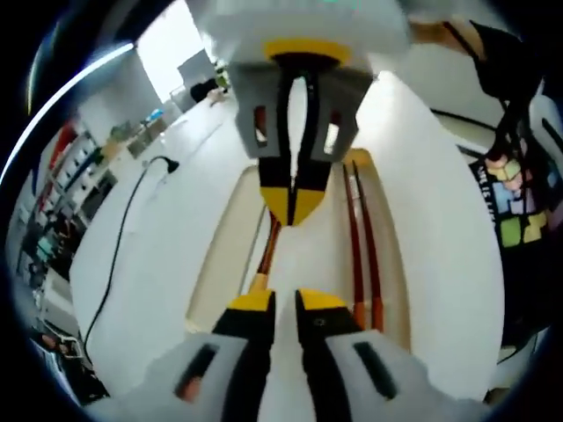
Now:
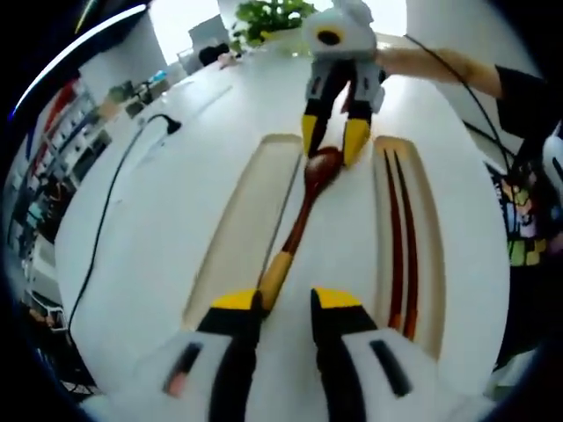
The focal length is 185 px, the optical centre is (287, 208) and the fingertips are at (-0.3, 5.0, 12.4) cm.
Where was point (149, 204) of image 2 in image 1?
[157, 233]
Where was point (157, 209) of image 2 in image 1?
[164, 236]
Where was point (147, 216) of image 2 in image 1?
[156, 243]
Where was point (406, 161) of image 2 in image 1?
[363, 168]
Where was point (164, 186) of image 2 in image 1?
[169, 218]
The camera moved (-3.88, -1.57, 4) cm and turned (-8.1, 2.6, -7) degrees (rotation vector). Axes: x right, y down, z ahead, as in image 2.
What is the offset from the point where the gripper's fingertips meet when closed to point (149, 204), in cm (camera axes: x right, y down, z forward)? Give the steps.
Match in image 1: (157, 233)
Lens distortion: too large to triangulate
Estimated depth ≈ 20.4 cm
Right of the camera ≈ -19.3 cm
Down from the camera ≈ -0.5 cm
From the fingertips = (right, down, depth) - fingertips = (-19.3, -0.5, 20.4) - (-0.3, 5.0, 12.4) = (-19.0, -5.5, 8.0) cm
Would the fingertips close on that exact spot? no
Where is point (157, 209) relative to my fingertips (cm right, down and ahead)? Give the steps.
Match in image 1: (164, 236)
Lens distortion: too large to triangulate
Estimated depth ≈ 19.5 cm
Right of the camera ≈ -16.7 cm
Down from the camera ≈ 0.2 cm
From the fingertips = (right, down, depth) - fingertips = (-16.7, 0.2, 19.5) - (-0.3, 5.0, 12.4) = (-16.4, -4.8, 7.1) cm
Would the fingertips close on that exact spot? no
